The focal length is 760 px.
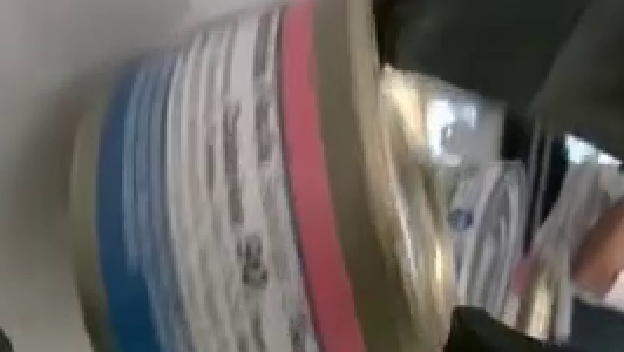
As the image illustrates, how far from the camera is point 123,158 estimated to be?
11.1 centimetres

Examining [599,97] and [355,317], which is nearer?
[355,317]

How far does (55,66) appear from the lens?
125mm

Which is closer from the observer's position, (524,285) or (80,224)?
(80,224)

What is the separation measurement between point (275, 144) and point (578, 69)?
2.91 inches

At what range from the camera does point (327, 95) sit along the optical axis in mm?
104

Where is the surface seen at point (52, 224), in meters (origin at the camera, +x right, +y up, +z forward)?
(-0.046, -0.008, 0.130)

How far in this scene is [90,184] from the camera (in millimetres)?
113

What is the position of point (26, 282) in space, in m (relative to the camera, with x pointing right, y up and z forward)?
(-0.049, -0.019, 0.125)

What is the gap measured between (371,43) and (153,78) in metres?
0.03

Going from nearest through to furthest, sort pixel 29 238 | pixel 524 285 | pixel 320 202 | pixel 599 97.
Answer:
pixel 320 202 → pixel 29 238 → pixel 599 97 → pixel 524 285

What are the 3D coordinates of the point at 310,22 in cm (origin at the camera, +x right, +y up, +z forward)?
(-0.1, 2.2, 11.2)

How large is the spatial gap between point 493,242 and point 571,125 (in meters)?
0.19

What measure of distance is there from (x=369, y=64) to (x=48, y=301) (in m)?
0.07

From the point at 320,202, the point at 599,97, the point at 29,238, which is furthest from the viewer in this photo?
the point at 599,97

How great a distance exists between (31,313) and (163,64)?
1.96 inches

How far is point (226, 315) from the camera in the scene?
10.4 centimetres

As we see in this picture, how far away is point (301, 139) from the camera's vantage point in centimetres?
10.2

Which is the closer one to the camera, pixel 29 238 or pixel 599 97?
pixel 29 238

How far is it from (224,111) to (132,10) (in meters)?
0.05

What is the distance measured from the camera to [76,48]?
0.13m

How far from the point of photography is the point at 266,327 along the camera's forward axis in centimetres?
10.3

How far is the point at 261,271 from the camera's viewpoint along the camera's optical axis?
102 mm
